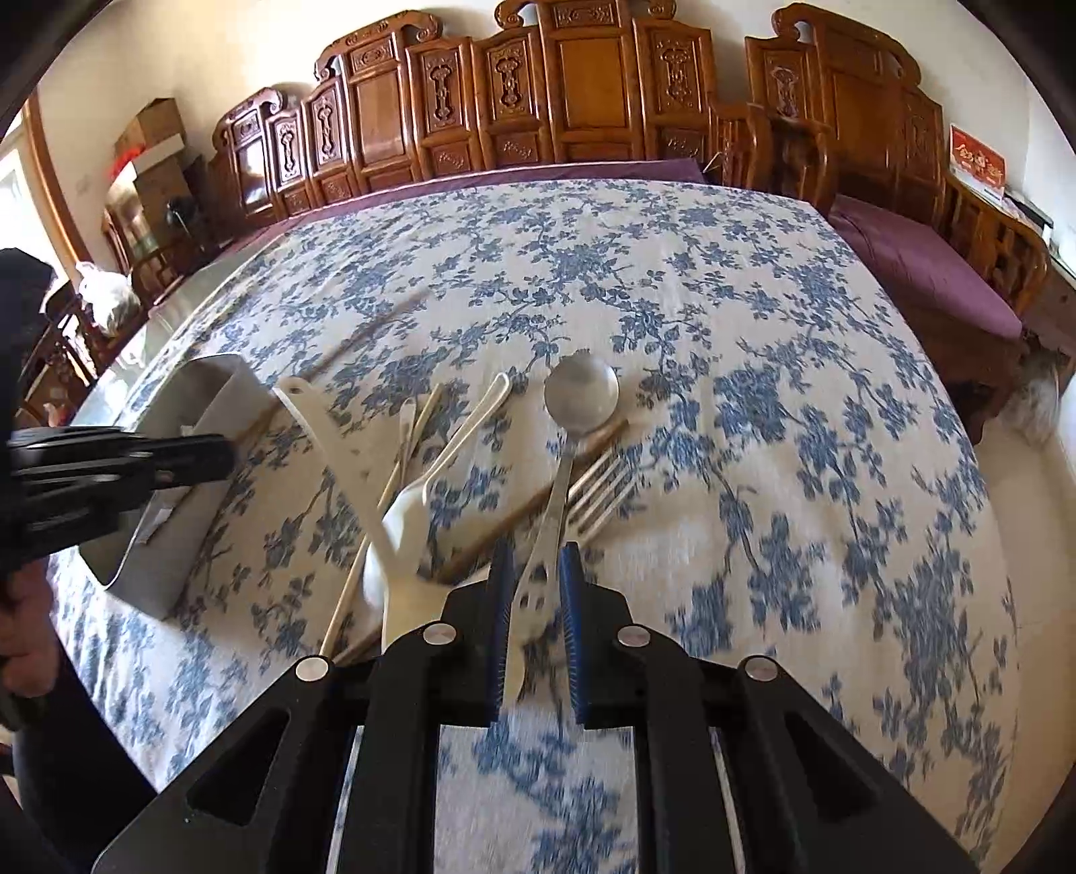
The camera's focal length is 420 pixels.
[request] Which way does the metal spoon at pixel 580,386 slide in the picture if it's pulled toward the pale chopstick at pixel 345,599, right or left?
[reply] Left.
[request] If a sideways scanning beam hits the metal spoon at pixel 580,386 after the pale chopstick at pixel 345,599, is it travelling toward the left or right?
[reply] Right.
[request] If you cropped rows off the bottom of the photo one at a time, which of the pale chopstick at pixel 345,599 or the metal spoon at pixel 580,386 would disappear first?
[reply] The pale chopstick.
